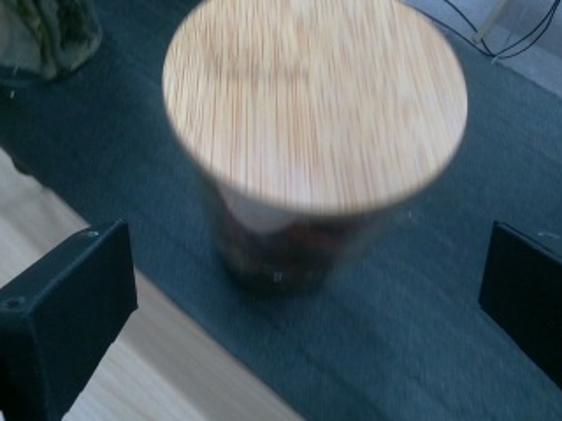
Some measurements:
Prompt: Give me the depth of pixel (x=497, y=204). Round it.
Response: 7 inches

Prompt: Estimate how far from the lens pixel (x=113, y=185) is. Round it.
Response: 6 inches

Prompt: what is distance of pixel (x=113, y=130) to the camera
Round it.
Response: 7 inches

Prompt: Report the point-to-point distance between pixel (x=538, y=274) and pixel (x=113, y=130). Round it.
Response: 7 inches

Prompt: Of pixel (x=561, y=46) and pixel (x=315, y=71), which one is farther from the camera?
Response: pixel (x=561, y=46)

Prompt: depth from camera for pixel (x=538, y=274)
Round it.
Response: 3 inches

